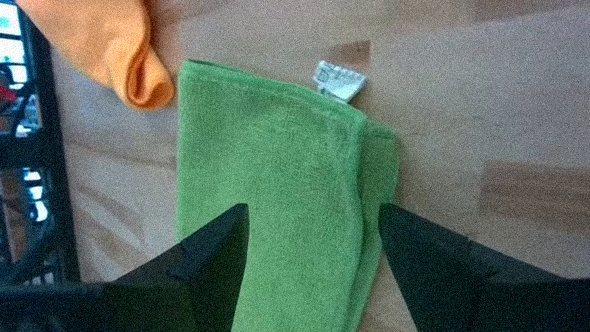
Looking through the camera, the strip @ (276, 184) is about 15.5 cm away.
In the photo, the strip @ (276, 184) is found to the left of the gripper.
